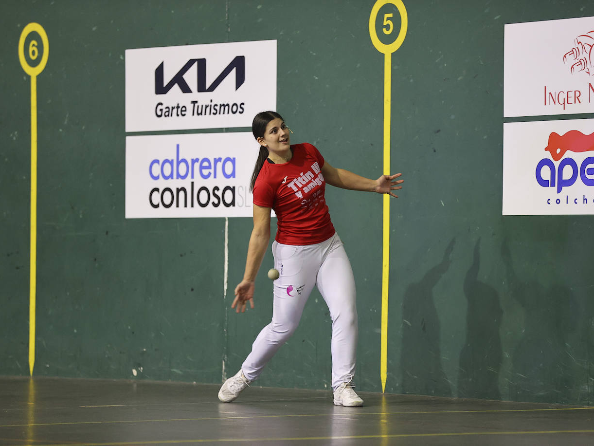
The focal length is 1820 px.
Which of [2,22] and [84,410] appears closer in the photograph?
[84,410]

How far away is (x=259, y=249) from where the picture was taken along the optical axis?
10266 millimetres

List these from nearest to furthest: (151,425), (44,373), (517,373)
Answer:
(151,425) < (517,373) < (44,373)

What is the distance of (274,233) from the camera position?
1273cm

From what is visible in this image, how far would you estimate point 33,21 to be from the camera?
1409 cm

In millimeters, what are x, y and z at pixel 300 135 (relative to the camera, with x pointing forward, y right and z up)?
(12531, 27, 606)

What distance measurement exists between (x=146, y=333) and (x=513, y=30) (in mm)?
3727

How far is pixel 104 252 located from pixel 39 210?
751 millimetres

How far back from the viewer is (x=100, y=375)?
13481 mm

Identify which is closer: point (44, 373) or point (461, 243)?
point (461, 243)

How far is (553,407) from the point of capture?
10.7m

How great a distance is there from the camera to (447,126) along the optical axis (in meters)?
11.7

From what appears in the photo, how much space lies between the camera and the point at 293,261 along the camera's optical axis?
10313 mm

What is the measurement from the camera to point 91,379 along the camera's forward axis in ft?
44.2

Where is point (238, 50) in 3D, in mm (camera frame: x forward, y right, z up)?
(12822, -416, 1218)

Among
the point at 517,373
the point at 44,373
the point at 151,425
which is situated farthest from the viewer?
the point at 44,373

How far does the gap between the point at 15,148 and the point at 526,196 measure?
15.3ft

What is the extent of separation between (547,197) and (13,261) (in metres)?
4.81

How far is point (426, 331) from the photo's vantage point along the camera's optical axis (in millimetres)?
11716

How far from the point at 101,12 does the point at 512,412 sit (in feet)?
16.8

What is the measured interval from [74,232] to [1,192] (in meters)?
0.82

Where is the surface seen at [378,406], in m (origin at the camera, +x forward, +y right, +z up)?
(10.48, 0.47, -1.06)

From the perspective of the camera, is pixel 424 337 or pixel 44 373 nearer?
pixel 424 337
